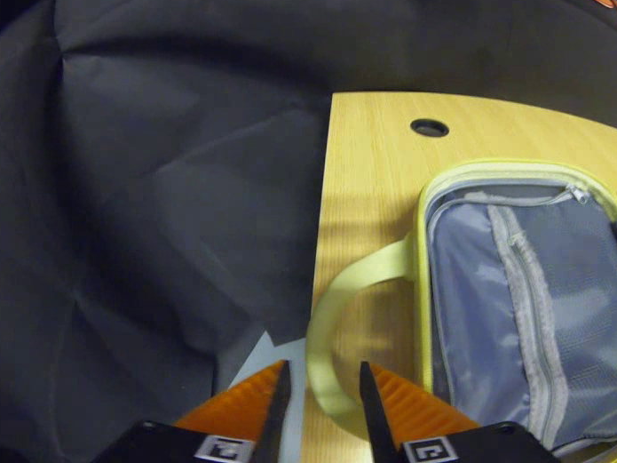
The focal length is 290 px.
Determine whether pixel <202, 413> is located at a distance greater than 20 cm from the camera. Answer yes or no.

No

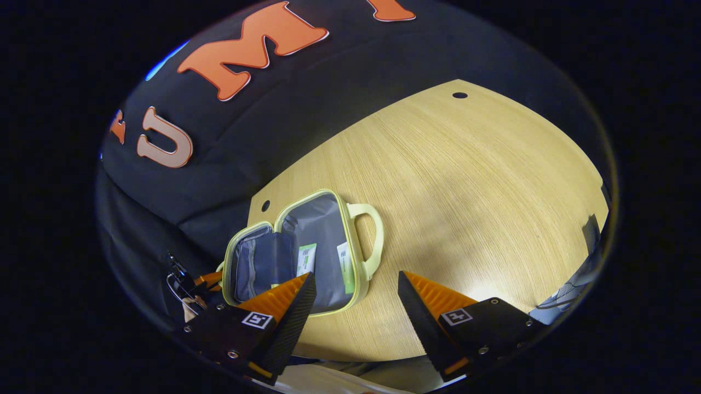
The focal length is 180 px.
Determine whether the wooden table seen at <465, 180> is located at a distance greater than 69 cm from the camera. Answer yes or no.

No

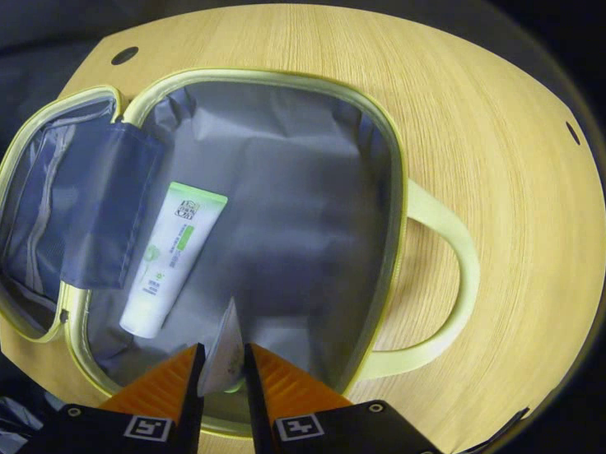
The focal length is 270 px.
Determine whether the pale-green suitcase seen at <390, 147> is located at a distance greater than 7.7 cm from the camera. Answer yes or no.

Yes

